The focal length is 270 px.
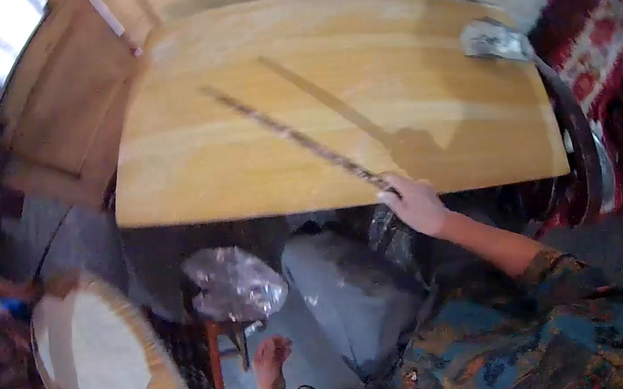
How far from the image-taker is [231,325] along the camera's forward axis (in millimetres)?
946

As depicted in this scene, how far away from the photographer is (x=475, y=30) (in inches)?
22.06

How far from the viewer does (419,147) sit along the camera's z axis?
517mm

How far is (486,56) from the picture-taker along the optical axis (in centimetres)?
52.8

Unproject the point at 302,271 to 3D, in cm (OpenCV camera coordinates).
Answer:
(-1.9, 15.1, 52.4)

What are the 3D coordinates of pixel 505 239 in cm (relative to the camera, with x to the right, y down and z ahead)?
(27.3, 6.9, 31.4)

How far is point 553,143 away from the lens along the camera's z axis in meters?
0.501

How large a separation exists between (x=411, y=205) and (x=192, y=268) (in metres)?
0.815

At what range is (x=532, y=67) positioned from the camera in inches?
20.75

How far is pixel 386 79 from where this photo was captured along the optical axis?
553mm

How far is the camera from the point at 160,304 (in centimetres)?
91.7

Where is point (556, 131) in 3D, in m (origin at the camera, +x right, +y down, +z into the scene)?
(0.662, -0.165, 0.506)

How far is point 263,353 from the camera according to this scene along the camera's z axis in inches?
18.63
